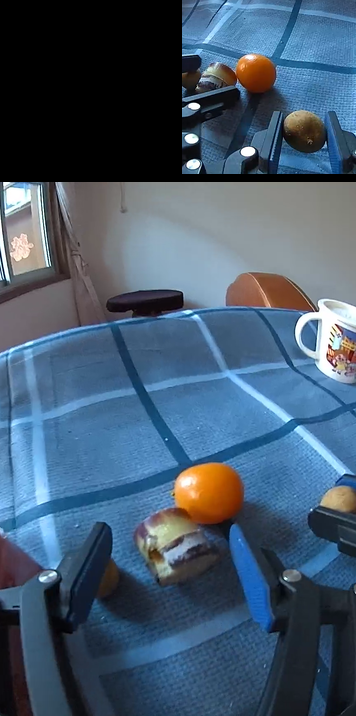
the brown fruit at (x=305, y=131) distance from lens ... 0.102 m.
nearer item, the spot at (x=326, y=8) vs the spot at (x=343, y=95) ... The spot at (x=343, y=95).
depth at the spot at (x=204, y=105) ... 0.122 m.
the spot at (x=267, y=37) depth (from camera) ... 0.233 m.
